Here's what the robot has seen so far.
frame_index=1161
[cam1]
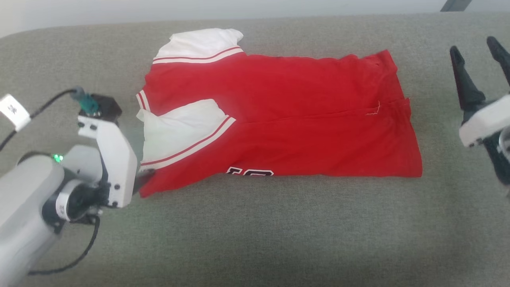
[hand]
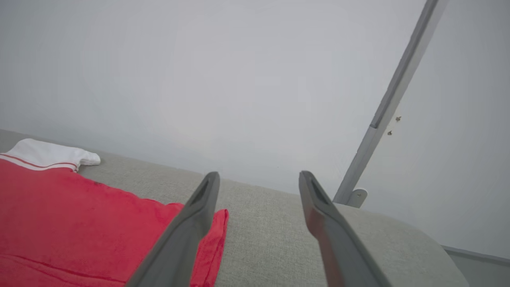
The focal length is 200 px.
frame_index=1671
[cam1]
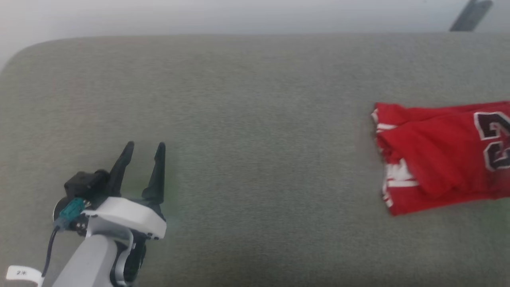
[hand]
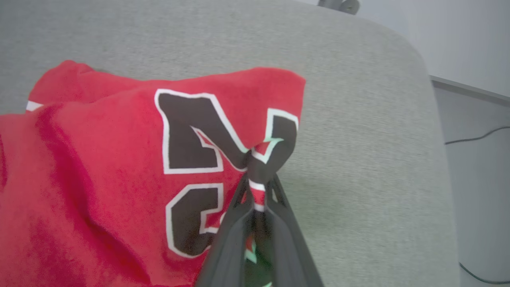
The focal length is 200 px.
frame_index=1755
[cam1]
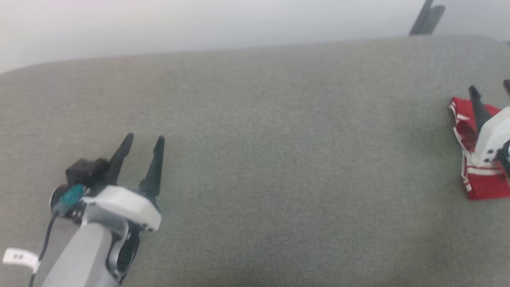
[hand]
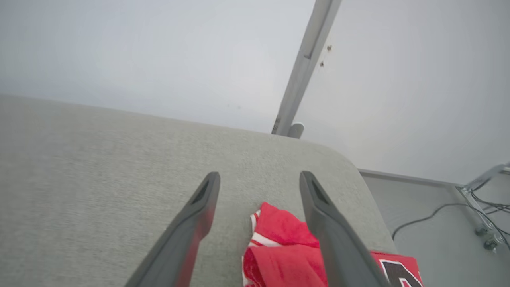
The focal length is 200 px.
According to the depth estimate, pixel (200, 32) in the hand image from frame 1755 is 411mm from the camera.
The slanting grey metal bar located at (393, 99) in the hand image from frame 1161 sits 429mm from the camera.
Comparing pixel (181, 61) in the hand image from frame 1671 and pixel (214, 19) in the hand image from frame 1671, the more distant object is pixel (214, 19) in the hand image from frame 1671.
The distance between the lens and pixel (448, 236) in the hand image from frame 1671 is 202mm.
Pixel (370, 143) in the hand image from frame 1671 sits 221mm from the camera.
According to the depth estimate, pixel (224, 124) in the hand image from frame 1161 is 492mm from the camera.
